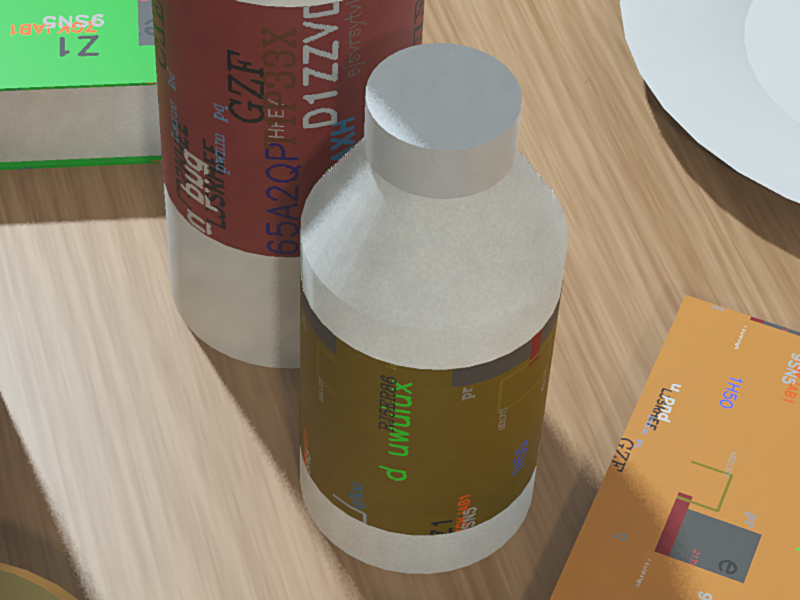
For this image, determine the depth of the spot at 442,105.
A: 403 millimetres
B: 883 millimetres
A
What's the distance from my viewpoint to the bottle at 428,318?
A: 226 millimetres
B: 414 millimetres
B
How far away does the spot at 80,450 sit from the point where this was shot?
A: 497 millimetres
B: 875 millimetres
A
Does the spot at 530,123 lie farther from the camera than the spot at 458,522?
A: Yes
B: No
A
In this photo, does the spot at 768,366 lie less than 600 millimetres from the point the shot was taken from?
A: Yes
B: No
A
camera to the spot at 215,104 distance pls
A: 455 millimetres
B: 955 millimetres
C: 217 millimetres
A
